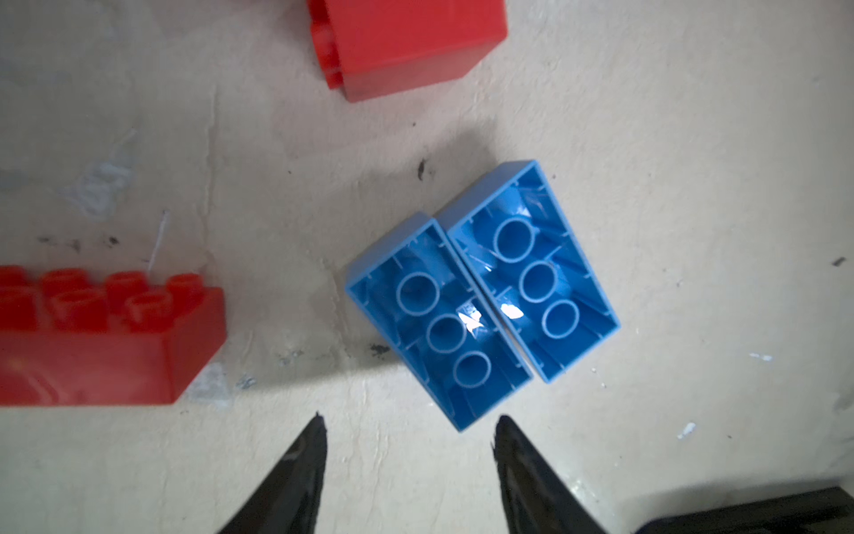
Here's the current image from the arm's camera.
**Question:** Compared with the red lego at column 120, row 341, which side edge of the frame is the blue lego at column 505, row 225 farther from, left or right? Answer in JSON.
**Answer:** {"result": "left"}

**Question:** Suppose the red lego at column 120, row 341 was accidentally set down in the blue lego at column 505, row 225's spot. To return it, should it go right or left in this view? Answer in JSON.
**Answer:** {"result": "left"}

